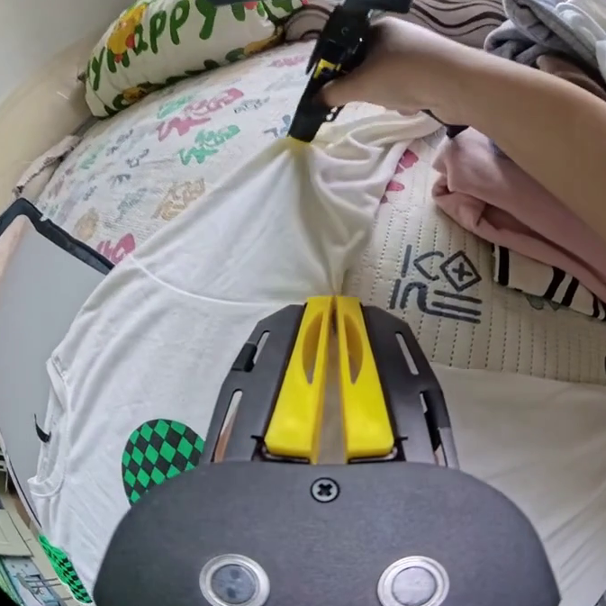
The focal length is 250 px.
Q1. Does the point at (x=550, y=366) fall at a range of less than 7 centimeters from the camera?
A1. No

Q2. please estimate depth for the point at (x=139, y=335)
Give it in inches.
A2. 7.7 inches

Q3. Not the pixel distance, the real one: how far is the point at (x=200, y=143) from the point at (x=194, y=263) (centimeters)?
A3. 23.8 centimeters

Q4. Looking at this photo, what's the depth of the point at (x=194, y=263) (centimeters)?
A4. 22.0 centimeters

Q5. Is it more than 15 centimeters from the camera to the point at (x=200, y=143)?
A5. Yes

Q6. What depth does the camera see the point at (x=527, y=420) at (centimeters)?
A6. 11.4 centimeters

